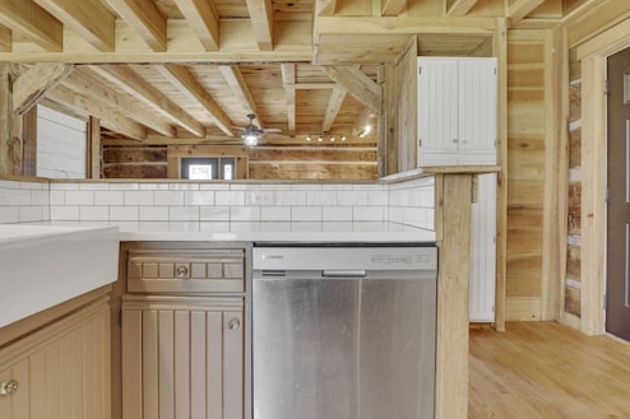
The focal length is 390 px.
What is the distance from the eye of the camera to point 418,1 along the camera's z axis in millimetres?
2222

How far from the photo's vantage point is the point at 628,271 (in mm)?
2715

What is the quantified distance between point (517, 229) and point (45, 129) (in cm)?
430

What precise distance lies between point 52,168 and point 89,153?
78 centimetres

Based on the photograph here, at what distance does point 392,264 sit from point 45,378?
1.10 m

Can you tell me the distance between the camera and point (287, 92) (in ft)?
13.2

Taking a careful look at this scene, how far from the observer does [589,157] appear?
2.85 m

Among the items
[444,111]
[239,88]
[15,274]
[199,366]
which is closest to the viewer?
[15,274]

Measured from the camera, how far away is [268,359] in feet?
4.55

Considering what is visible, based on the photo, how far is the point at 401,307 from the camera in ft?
4.54

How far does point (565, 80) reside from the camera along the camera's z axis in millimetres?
2988

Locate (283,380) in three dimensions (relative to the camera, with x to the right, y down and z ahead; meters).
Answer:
(-0.12, 0.61, 1.39)

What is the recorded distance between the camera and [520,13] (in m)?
2.47

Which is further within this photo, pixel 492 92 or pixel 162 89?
pixel 162 89

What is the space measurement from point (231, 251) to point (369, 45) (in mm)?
1638

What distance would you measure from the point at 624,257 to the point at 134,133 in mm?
6002

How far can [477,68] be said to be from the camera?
2280 mm

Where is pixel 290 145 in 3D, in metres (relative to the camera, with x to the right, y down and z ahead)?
(-0.45, -1.12, 6.72)

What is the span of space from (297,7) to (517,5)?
132 cm

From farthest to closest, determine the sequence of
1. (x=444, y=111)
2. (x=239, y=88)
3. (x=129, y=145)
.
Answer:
(x=129, y=145) → (x=239, y=88) → (x=444, y=111)

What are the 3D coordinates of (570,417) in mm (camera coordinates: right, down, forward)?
(1157, 943, 1874)

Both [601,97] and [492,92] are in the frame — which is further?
[601,97]
